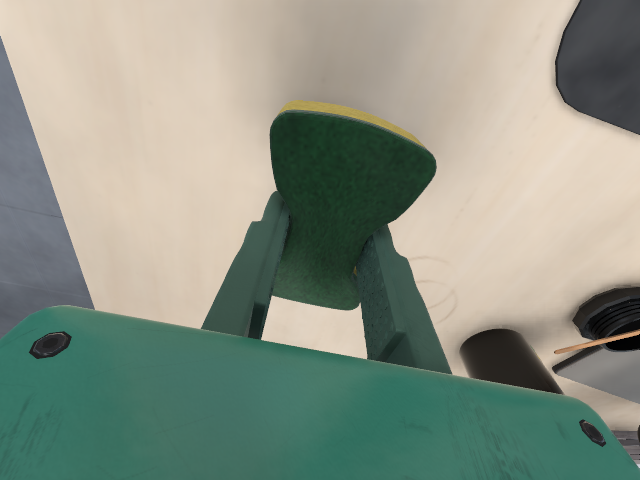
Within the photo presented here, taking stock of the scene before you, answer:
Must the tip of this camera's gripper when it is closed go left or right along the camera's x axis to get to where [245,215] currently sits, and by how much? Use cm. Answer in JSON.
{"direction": "left", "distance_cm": 6.2}

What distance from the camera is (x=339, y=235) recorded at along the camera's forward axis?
117mm

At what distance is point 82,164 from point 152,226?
2.37 inches

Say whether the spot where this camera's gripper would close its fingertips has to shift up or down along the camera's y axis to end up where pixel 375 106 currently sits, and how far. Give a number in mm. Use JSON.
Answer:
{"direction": "up", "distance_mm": 65}

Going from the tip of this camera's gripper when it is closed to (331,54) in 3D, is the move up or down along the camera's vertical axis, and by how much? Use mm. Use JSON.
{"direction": "up", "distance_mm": 87}

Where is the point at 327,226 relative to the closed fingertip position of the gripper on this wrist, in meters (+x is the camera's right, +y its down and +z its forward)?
(0.000, 0.011, -0.030)

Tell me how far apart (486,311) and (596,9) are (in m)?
0.232

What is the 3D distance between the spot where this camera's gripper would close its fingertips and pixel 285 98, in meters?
0.074

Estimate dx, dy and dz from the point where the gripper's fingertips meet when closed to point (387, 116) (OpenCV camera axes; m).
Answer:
(0.039, -0.060, 0.017)

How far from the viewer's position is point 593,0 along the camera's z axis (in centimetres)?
12.8

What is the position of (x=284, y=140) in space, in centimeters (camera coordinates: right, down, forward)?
(-1.3, -3.6, 9.4)

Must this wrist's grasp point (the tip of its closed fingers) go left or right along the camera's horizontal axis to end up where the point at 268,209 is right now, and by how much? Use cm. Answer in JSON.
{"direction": "left", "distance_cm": 2.5}

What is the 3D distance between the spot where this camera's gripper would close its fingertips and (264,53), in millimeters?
94

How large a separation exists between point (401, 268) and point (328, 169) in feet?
0.153

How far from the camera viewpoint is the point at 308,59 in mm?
146

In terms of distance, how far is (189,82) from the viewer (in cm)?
15.4

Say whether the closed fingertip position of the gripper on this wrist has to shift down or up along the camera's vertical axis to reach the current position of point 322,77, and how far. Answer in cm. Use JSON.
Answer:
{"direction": "up", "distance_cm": 7.8}

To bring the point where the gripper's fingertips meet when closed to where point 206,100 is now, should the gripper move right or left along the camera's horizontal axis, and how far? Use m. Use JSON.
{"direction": "left", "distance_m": 0.073}

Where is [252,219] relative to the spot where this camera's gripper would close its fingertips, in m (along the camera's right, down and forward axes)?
(-0.057, 0.000, 0.062)

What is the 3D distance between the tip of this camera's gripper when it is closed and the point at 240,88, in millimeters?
90
